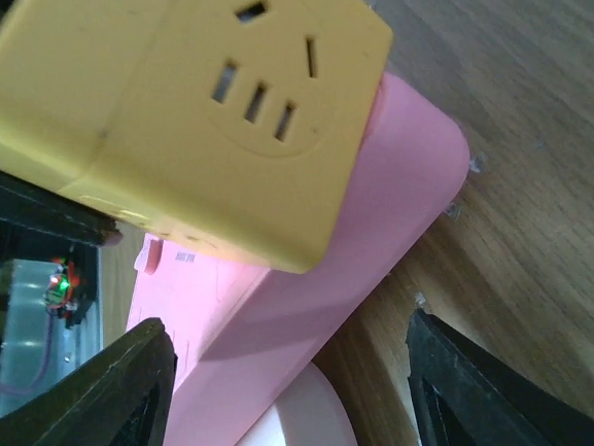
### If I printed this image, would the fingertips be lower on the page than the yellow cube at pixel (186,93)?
Yes.

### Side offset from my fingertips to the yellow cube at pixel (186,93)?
1.6 cm to the left.

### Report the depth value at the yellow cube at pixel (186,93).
5.9 cm.

